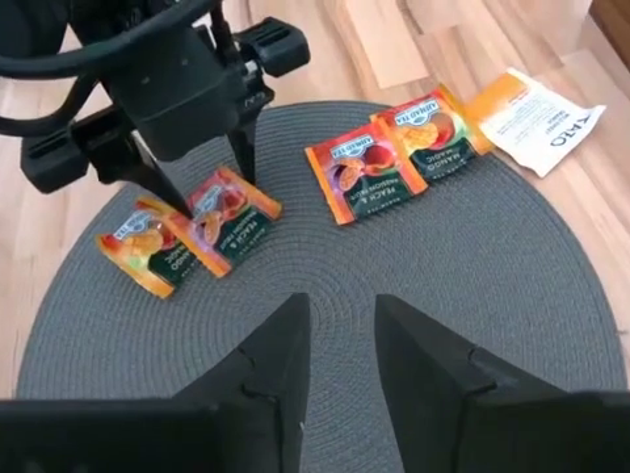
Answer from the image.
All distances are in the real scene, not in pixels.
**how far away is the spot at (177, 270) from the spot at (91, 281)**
7.1 centimeters

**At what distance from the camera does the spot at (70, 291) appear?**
30.8 centimeters

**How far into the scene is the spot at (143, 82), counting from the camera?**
20.4 centimeters

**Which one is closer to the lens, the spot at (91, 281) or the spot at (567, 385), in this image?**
The spot at (567, 385)

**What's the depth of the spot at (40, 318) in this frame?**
30.1 centimeters

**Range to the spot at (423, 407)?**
7.6 centimeters

